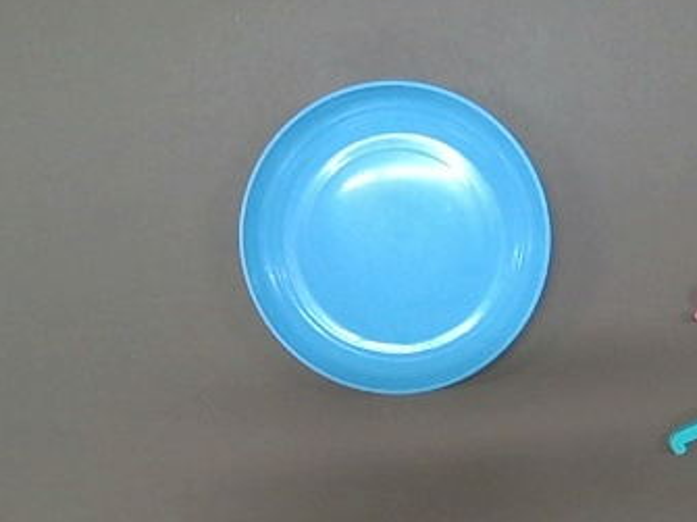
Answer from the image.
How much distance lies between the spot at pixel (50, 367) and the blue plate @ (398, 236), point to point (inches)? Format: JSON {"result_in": 10.2}
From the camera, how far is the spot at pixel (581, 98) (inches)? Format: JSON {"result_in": 20.2}
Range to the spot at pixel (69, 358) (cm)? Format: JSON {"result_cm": 57.7}
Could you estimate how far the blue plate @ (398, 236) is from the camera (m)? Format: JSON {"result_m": 0.532}
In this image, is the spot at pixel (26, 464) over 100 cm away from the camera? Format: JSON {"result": false}
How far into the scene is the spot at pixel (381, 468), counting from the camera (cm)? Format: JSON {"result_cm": 55.1}
